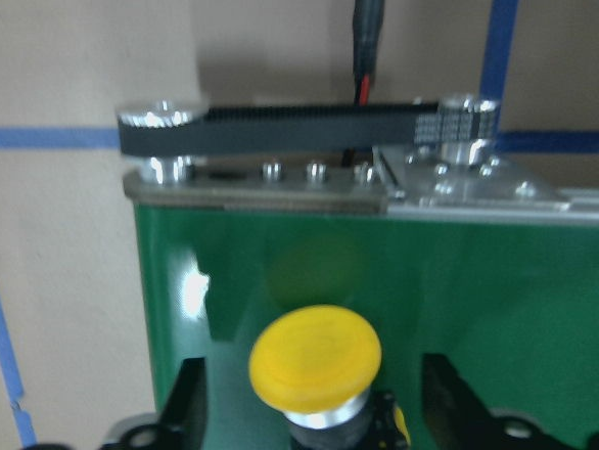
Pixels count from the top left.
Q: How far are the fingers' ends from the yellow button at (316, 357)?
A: Roughly 1.6 cm
